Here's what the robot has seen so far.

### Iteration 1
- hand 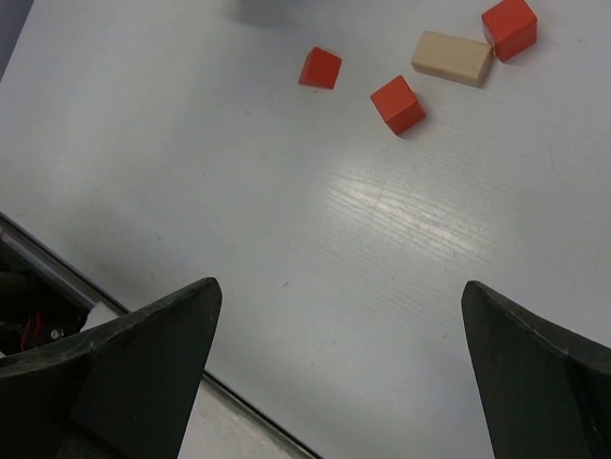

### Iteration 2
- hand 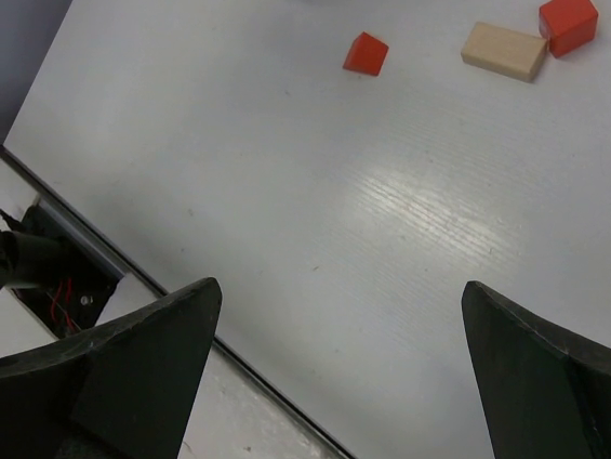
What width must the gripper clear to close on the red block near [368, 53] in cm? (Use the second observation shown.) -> It's about 3.3 cm across.
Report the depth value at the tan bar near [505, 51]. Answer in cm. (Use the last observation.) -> Its depth is about 32.2 cm.
